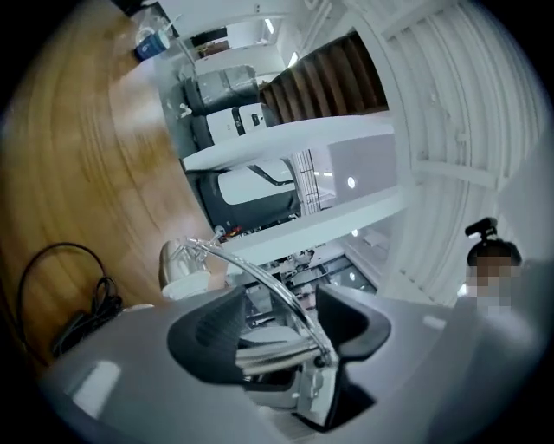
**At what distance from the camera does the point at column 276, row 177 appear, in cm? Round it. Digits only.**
128

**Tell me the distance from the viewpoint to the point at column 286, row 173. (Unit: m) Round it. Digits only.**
1.29

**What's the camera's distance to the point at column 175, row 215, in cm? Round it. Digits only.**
28

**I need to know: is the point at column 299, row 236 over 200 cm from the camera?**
Nope.

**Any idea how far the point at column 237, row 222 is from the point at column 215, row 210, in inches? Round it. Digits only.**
10

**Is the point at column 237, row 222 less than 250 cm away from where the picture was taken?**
Yep.

